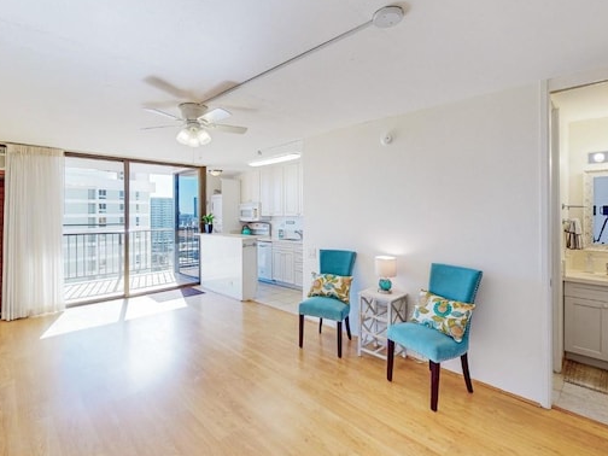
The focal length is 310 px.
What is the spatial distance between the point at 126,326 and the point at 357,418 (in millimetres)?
3093

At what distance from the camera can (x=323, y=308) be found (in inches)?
127

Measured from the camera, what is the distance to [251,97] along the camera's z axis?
257 cm

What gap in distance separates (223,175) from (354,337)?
4822mm

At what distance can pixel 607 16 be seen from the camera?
174cm

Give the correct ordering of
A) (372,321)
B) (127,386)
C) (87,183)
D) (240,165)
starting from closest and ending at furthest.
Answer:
(127,386) → (372,321) → (87,183) → (240,165)

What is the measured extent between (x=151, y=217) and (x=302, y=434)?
16.6 ft

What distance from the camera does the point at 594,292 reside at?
3126 millimetres

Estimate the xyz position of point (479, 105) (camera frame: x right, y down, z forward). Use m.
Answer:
(1.47, -1.05, 2.79)

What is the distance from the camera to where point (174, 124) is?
3.13 metres

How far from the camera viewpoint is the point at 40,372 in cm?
263

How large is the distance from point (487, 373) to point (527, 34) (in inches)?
99.4

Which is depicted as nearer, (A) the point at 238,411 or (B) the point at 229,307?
(A) the point at 238,411

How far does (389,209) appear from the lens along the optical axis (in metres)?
3.40

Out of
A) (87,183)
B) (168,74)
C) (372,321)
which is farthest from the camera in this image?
(87,183)

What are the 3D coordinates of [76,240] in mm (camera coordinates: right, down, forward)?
(-4121, 226, 5143)

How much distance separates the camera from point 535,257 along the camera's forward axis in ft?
8.50

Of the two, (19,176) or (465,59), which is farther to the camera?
(19,176)

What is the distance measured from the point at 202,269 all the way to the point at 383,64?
4.99 metres

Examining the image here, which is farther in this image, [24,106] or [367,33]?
[24,106]

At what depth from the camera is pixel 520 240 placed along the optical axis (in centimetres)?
265

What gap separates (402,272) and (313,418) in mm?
1688

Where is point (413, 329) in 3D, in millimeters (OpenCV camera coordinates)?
(872, 833, 2667)
